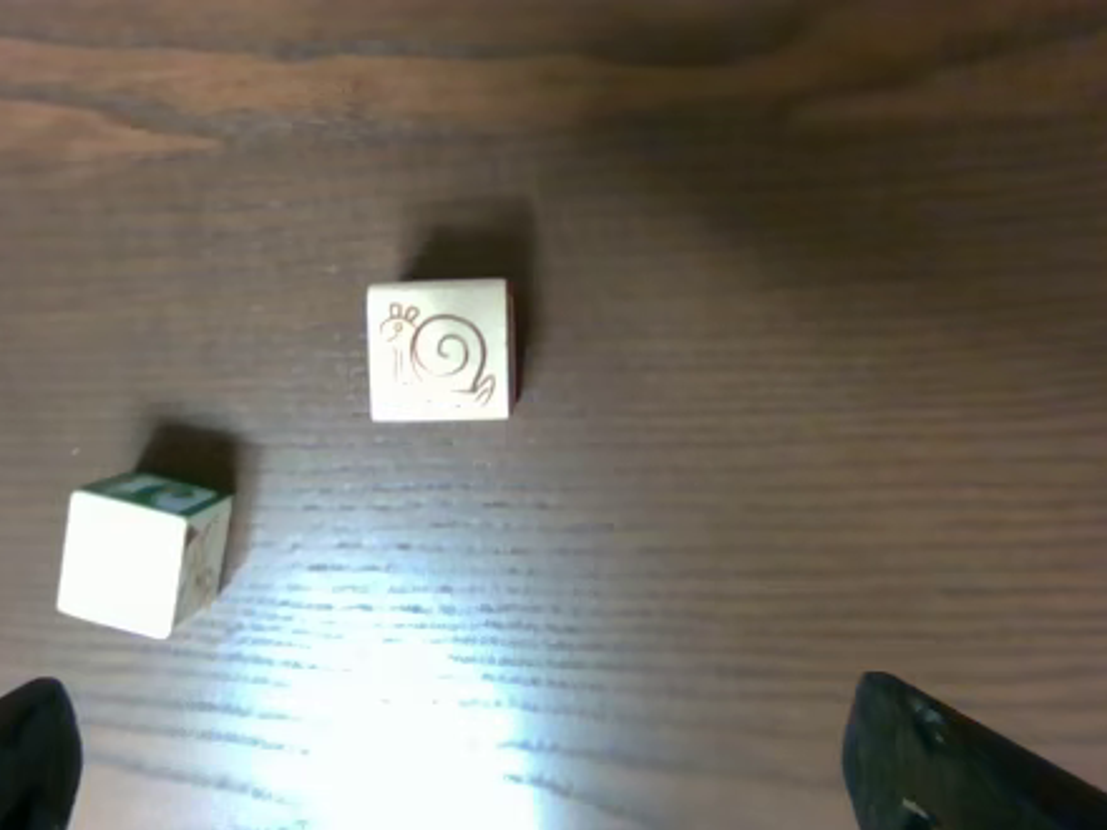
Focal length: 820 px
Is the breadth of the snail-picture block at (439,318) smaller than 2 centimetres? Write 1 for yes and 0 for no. 0
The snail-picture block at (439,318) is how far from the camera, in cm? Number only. 17.4
